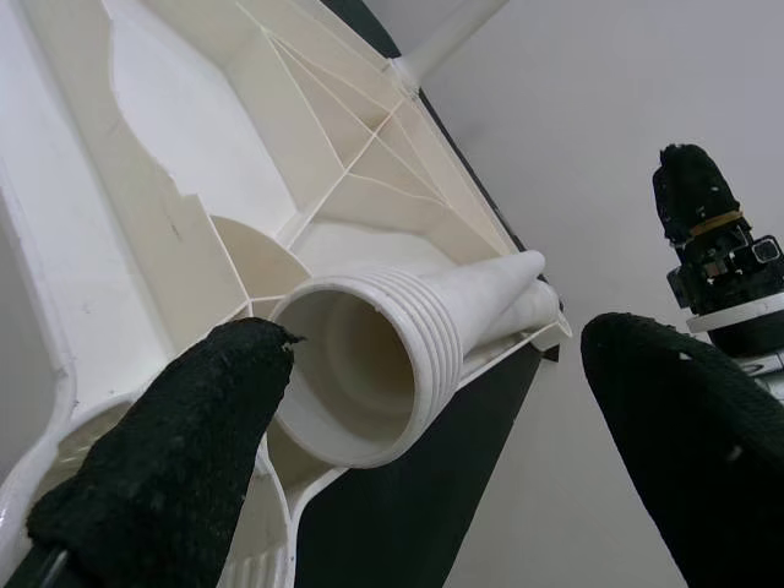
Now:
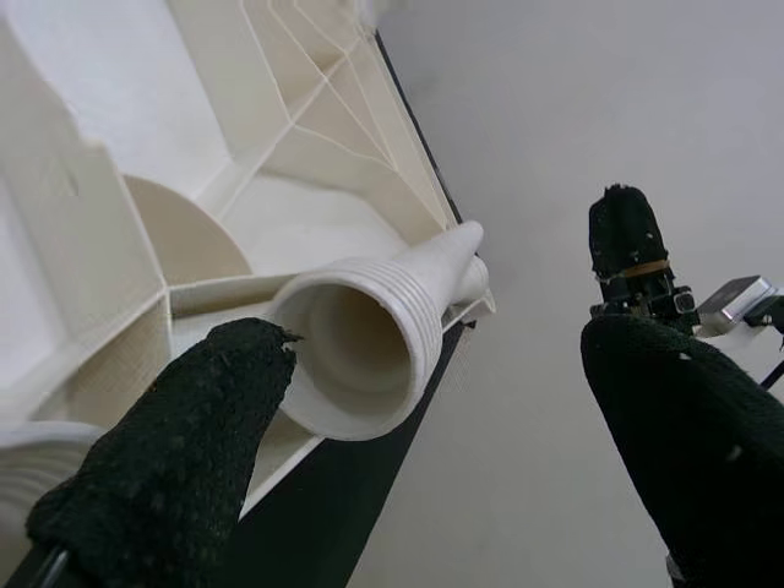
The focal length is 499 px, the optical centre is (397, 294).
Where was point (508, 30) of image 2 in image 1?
[548, 78]
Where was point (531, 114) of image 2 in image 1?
[583, 151]
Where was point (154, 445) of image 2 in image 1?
on the gripper
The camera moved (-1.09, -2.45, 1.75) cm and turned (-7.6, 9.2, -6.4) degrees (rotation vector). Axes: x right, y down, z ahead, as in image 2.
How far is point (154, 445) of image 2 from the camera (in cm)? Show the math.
In image 1: it moves with the camera, so can't triangulate
Depth ≈ 5.9 cm
